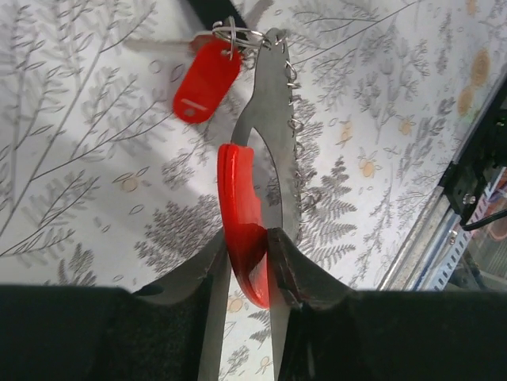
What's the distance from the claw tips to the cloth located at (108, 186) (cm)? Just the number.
7.6
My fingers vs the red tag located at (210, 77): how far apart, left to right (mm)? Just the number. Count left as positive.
20
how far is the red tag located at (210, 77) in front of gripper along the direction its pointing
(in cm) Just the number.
7.0
